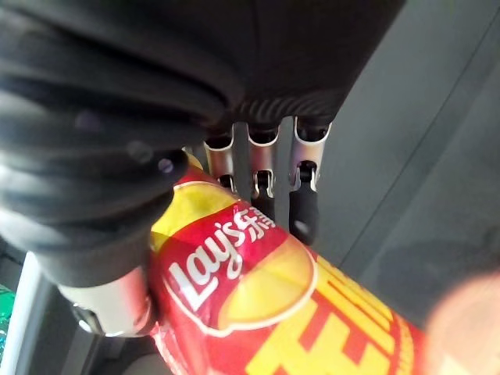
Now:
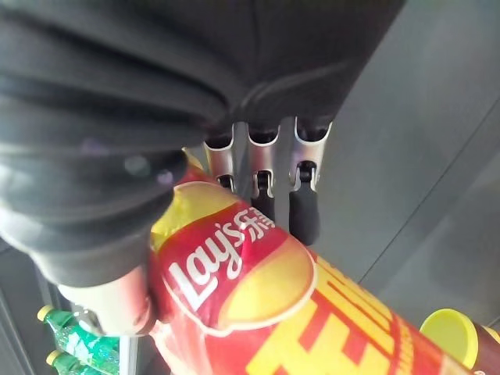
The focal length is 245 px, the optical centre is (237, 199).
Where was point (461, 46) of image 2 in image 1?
[376, 107]
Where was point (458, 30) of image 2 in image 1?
[374, 94]
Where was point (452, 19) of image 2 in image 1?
[370, 84]
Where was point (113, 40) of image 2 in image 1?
on the gripper
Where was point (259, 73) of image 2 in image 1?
on the gripper
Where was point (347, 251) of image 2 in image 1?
hidden
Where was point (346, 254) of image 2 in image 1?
hidden
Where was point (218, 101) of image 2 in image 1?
on the gripper
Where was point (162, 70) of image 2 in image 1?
on the gripper
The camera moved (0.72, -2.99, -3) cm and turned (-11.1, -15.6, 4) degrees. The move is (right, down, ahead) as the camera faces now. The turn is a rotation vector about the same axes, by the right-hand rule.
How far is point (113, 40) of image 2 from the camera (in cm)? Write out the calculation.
Same point in image 1: it moves with the camera, so can't triangulate
Estimated depth ~ 4.6 cm
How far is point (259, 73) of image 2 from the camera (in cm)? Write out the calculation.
Same point in image 1: it moves with the camera, so can't triangulate
Estimated depth ~ 6.8 cm
